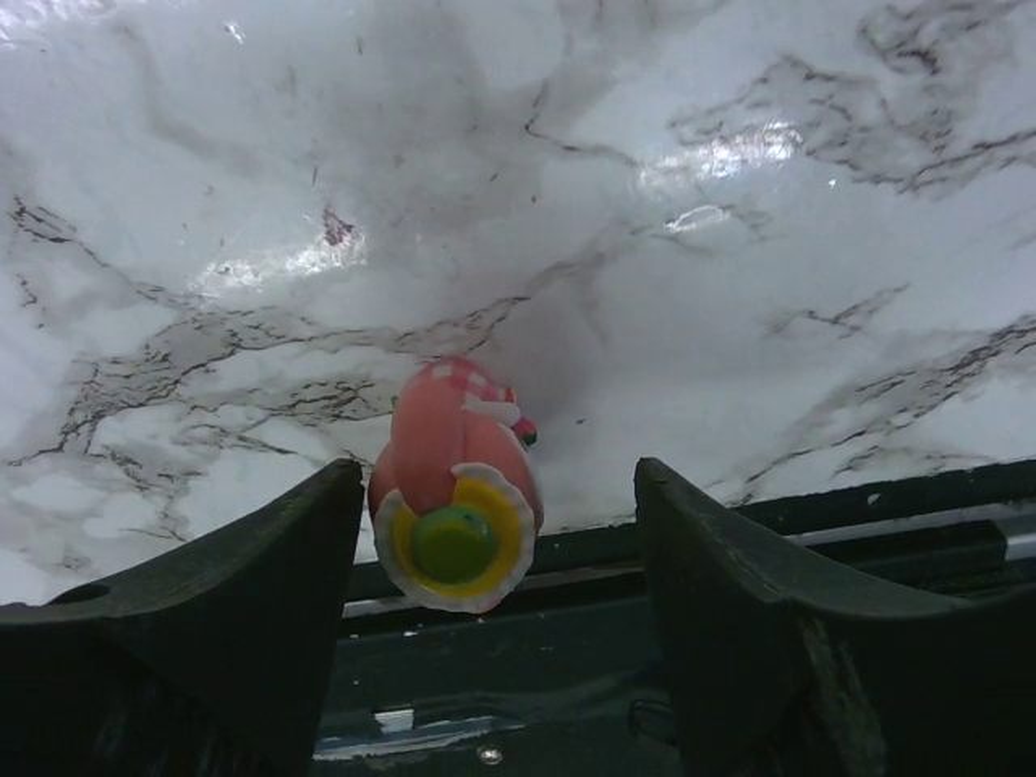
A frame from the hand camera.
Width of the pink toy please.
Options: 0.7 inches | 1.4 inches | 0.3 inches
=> 1.4 inches
